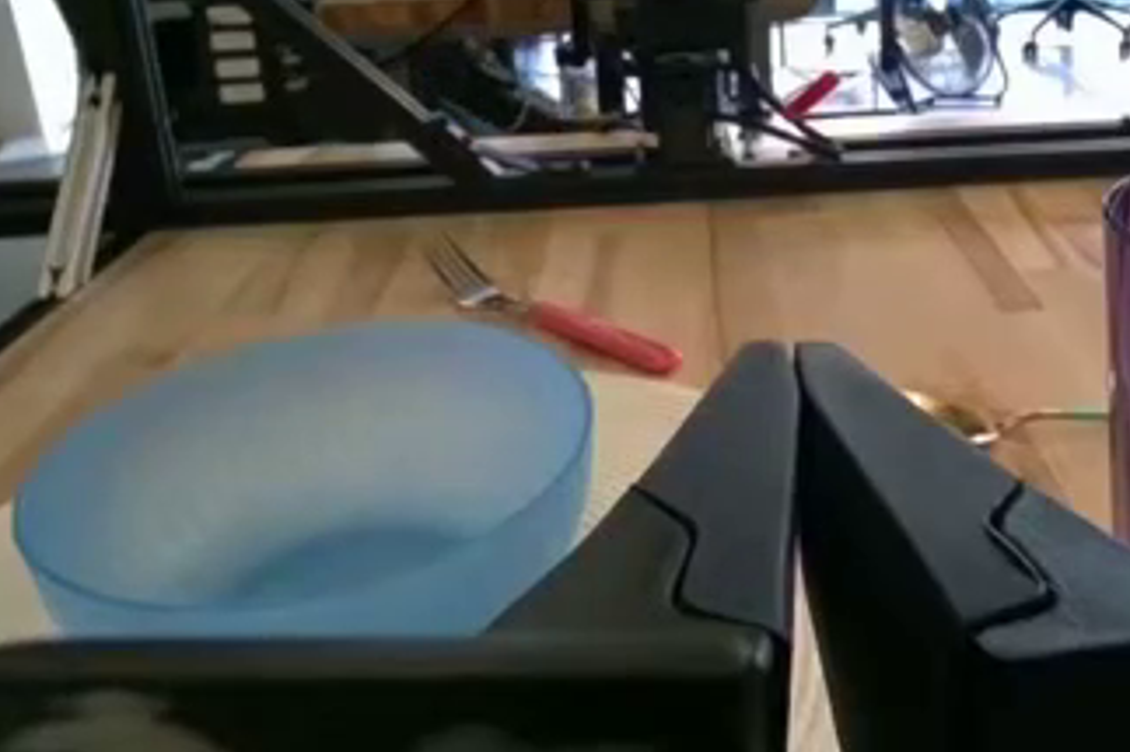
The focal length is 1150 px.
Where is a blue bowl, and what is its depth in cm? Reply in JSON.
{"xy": [327, 491], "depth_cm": 41.8}
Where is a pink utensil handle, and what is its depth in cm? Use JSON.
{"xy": [582, 327], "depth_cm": 56.9}
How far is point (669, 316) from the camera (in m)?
0.589
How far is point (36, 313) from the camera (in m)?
0.632
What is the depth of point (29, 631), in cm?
37.2
